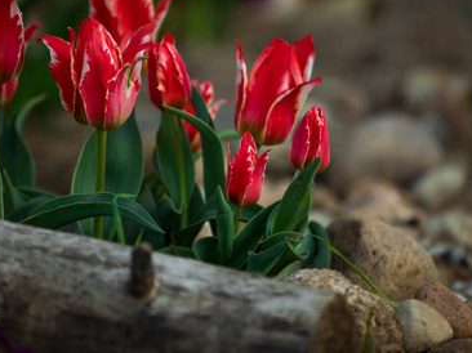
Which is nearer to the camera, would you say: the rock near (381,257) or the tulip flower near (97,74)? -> the tulip flower
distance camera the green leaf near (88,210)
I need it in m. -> about 0.609 meters
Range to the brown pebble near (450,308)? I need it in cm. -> about 65.3 centimeters
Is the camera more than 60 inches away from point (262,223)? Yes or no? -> no
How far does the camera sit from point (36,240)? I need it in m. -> about 0.576 meters
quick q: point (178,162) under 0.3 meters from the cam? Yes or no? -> no
